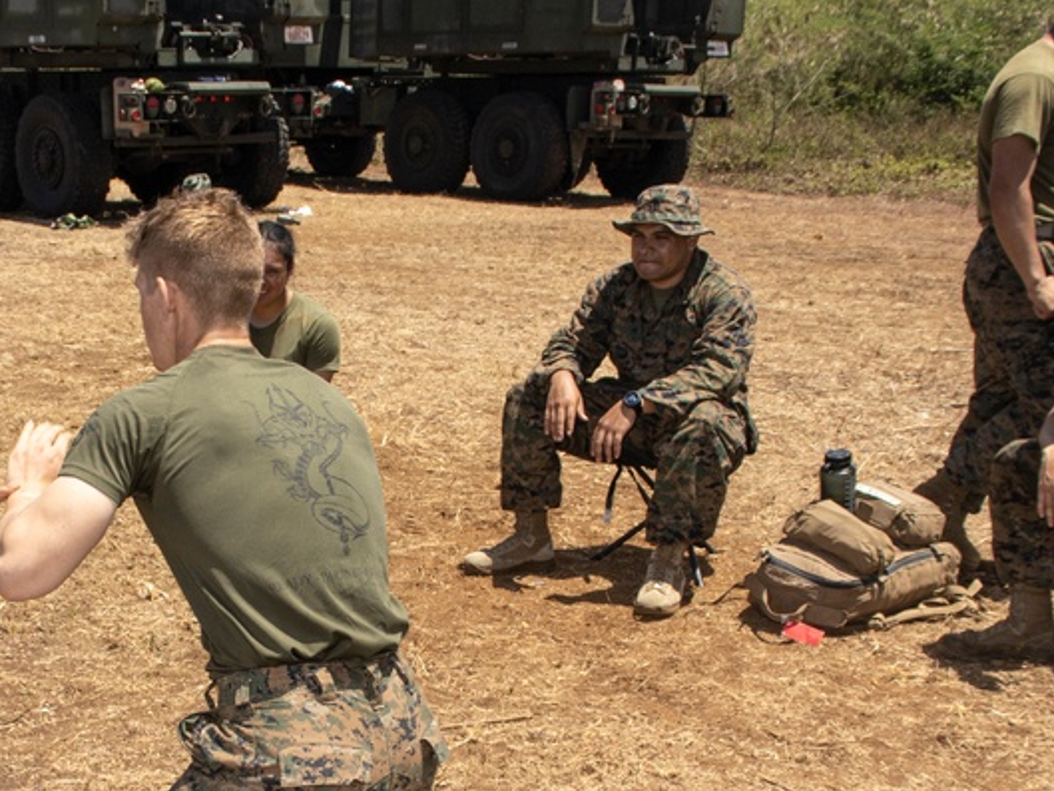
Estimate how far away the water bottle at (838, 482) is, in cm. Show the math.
Edge pixels: (842, 447), (842, 506)
True size ≈ 19.4 cm
Size in pixels = 506 − 447 = 59 px
Focal length ≈ 1640 px
Distance from the camera = focal length × true size / size in pixels = 1640 × 19.4 / 59 = 539.3 cm
